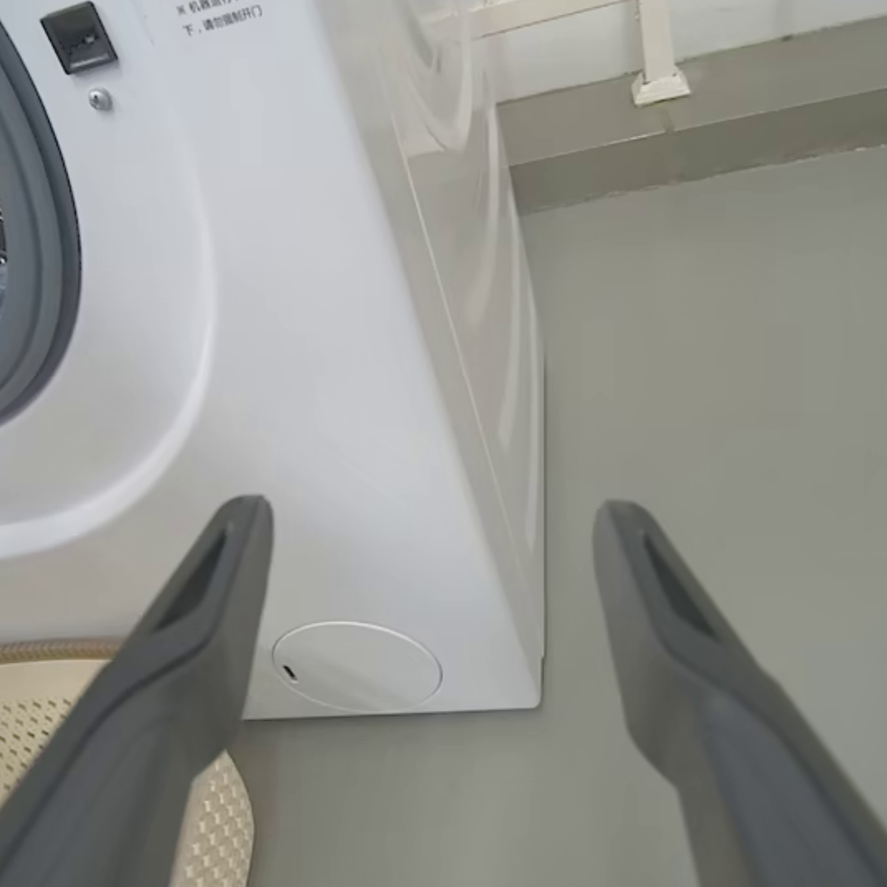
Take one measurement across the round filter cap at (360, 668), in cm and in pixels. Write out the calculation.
True size ≈ 10.7 cm
Edge pixels: (276, 668), (440, 668)
Size in the image = 440 − 276 = 164 px
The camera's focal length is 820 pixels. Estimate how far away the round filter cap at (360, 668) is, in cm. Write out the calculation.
Distance = focal length × true size / size in the image = 820 × 10.7 / 164 = 53.5 cm
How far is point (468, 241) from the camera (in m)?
0.449
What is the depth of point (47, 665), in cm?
52.9
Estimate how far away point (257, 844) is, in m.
0.522
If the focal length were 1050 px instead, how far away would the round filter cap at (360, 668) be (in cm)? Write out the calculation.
Distance = focal length × true size / size in the image = 1050 × 10.7 / 164 = 68.5 cm
